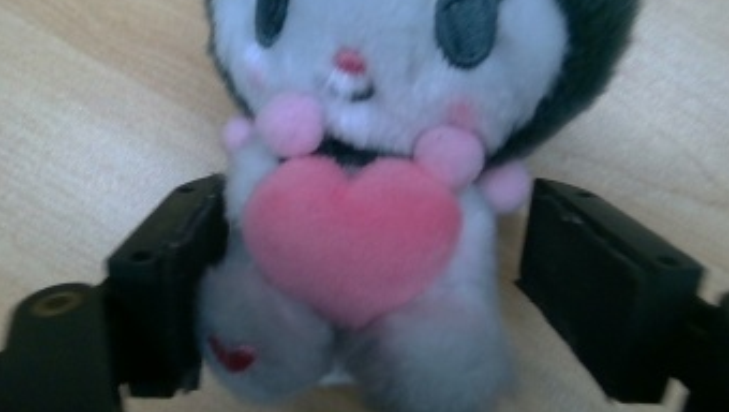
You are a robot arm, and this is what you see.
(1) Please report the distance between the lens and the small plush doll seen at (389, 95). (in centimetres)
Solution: Around 6.1cm.
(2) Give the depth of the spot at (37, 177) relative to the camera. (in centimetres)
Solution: Around 11.6cm.
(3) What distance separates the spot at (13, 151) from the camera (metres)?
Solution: Depth: 0.115m.
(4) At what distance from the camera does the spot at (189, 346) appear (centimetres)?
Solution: 6.8cm from the camera.
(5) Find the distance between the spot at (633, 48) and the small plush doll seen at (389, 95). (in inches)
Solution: approx 3.2in
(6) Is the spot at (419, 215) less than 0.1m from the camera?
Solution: Yes.
